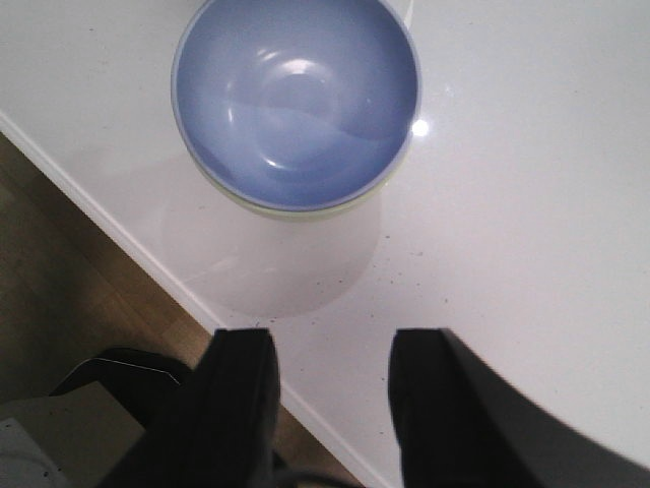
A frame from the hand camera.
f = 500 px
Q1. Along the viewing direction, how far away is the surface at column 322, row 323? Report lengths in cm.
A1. Around 30.8 centimetres

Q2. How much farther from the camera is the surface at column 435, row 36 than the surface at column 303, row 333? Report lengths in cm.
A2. Around 7.7 centimetres

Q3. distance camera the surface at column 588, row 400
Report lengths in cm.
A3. Around 29.5 centimetres

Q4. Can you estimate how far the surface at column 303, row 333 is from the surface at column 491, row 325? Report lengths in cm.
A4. Around 11.5 centimetres

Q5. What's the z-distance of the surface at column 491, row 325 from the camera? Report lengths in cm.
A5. Around 30.8 centimetres

